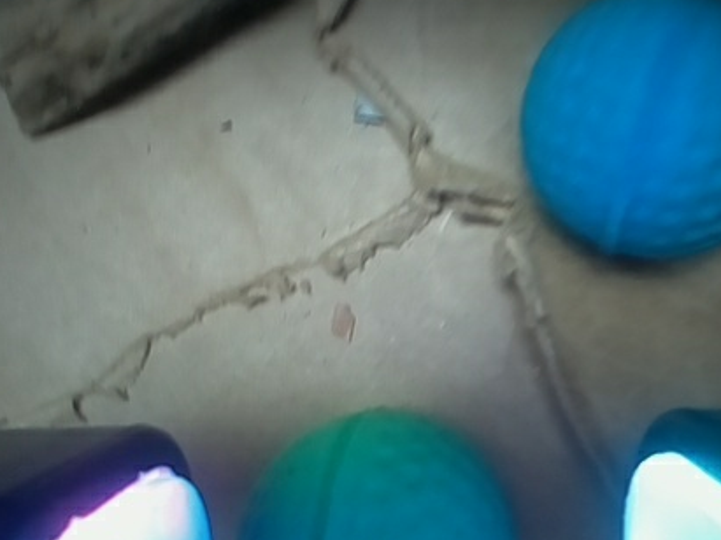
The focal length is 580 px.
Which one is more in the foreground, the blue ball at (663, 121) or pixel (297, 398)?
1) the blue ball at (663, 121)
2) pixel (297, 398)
1)
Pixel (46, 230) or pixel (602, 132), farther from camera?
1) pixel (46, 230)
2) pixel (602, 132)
1)
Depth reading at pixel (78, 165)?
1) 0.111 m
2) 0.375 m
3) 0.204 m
1)
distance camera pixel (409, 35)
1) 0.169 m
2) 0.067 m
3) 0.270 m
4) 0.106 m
4)
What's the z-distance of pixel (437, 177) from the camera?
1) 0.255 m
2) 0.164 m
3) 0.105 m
3)
